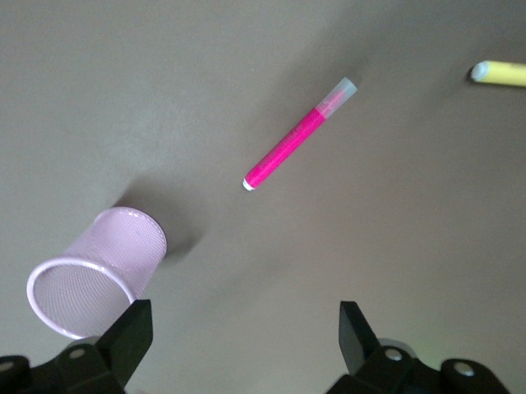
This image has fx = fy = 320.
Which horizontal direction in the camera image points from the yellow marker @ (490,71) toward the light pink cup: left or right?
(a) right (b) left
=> (b)
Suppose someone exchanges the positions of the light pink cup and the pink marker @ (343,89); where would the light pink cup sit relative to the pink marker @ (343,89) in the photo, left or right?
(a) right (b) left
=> (a)
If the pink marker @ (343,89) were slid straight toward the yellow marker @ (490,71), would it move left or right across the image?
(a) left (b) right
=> (b)
